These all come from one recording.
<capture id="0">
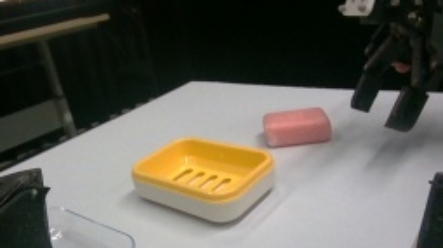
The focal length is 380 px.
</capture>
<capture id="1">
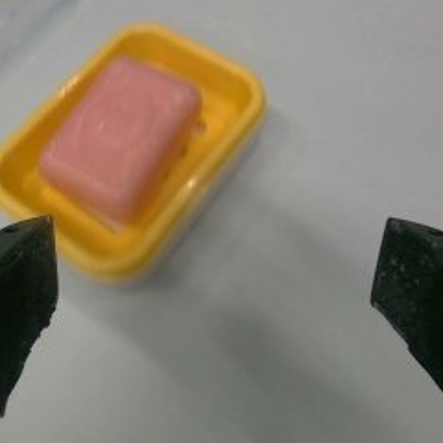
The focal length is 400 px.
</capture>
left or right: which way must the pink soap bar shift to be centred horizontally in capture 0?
left
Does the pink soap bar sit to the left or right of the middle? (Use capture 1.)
left
